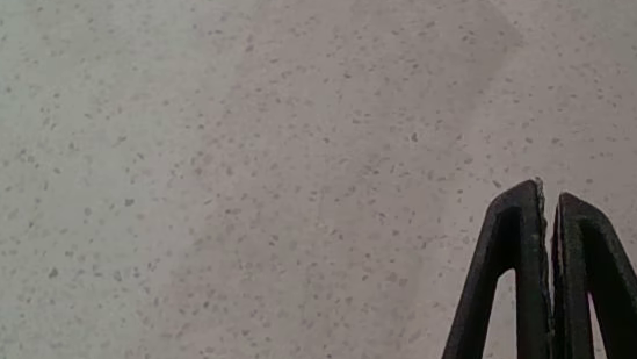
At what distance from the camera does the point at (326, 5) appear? 41.6 cm
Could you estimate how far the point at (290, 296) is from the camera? 31.6 cm
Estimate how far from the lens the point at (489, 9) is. 39.9 cm
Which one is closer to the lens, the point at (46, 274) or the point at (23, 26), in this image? the point at (46, 274)
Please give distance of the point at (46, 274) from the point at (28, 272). 0.8 cm
